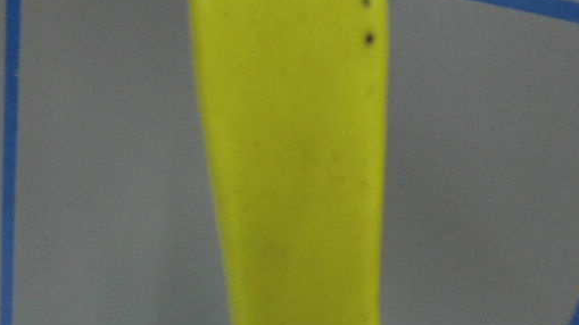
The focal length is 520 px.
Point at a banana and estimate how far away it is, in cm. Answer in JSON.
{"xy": [290, 22], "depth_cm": 10.2}
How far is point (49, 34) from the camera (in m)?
0.335
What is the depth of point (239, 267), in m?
0.114
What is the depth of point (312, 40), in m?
0.103
